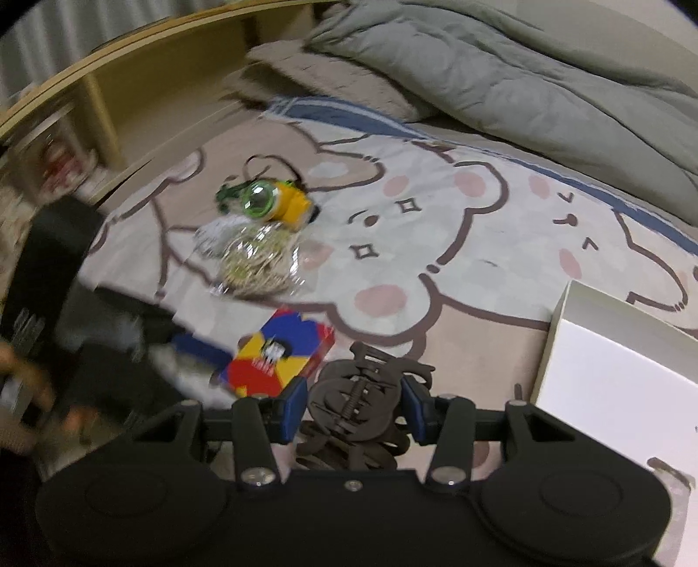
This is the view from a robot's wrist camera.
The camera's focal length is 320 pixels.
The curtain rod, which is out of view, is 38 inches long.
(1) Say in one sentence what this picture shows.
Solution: A black gripper reaches over a bed with a cartoon-patterned sheet, where a few small items lie near an open white box.
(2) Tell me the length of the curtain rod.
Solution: 38 inches
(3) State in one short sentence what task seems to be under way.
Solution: A gripper seems to be picking up small items from a bed, perhaps to put them in a box.
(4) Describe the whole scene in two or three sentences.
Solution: A bed is covered with a sheet printed with cartoon animal faces, and a grey duvet is bunched up at the back beside a wooden shelf. On the sheet are a dark brown object between the gripper's jaws, a red, blue and yellow packet, a clear bag of pale stringy material and a green and yellow item. An open white box is on the right, and another dark device is blurred on the left.
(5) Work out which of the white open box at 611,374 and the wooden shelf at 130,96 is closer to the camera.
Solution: The white open box.
